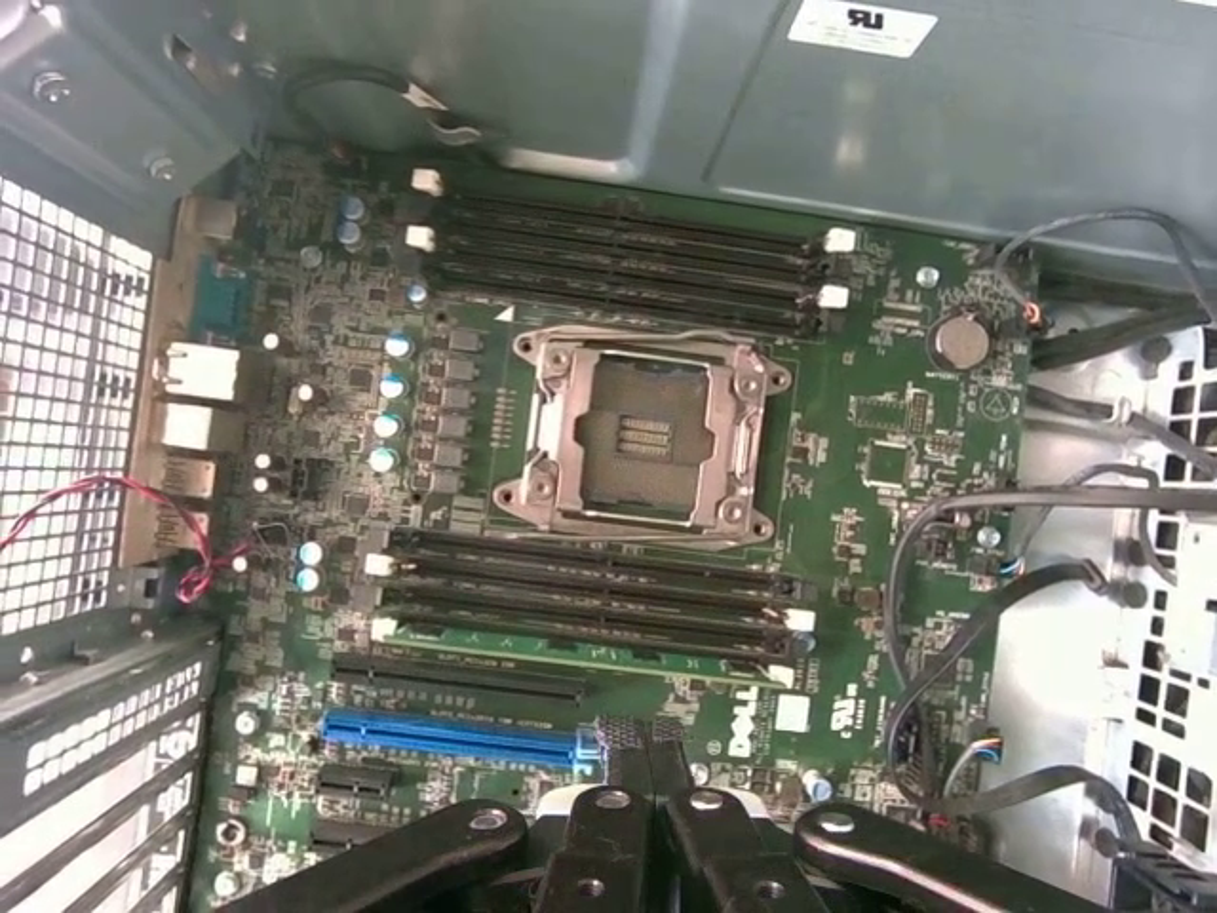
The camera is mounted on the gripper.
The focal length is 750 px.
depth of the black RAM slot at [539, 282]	27.6 cm
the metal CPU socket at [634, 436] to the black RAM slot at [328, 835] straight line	18.0 cm
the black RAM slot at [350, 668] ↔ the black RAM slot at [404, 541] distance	4.8 cm
